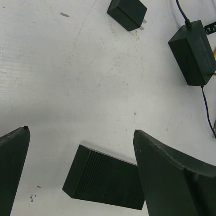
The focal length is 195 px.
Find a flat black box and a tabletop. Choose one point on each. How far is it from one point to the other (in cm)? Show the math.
Flat black box: at (101, 180), depth ≈ 26.8 cm
Tabletop: at (46, 81), depth ≈ 24.4 cm
Difference across the image ≈ 15.1 cm
Depth difference = 26.8 - 24.4 = 2.4 cm
Total distance = sqrt(difference across the image^2 + depth difference^2) = sqrt(15.1^2 + 2.4^2) = 15.3 cm
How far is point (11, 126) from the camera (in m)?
0.226
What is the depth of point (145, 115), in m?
0.339
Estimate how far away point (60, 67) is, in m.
0.252
